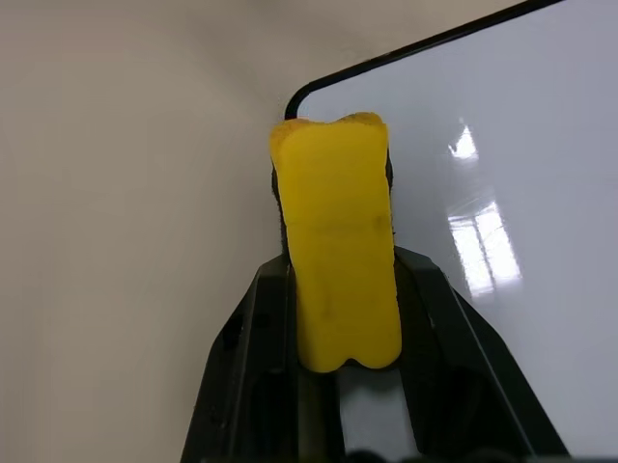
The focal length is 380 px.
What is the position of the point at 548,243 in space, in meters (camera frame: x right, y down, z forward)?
(0.061, 0.003, 0.094)

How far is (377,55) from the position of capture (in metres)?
0.13

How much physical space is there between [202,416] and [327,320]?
32mm

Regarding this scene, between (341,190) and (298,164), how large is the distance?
1.2 centimetres

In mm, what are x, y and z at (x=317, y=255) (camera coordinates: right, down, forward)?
(3, 5, 84)

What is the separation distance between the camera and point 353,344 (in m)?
0.08

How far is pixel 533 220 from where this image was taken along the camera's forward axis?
0.10 m

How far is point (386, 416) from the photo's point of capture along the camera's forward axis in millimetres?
89

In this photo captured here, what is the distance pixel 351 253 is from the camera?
0.277 feet

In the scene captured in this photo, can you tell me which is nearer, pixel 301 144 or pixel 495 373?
pixel 495 373

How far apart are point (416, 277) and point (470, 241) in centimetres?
3.2

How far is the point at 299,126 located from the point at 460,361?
0.06 meters

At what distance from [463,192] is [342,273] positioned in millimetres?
46

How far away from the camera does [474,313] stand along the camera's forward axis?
0.230 ft

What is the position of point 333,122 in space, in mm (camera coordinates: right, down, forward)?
(7, -26, 92)

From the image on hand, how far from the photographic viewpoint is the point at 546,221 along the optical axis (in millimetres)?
96

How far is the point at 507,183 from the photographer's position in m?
0.10

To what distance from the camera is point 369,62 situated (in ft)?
0.41

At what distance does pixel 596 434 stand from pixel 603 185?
5.7cm

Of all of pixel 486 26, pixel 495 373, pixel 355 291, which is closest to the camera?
pixel 495 373

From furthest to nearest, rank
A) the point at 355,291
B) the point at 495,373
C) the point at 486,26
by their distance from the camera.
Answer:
the point at 486,26
the point at 355,291
the point at 495,373

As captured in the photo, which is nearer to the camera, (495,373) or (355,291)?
(495,373)

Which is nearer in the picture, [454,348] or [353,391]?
[454,348]
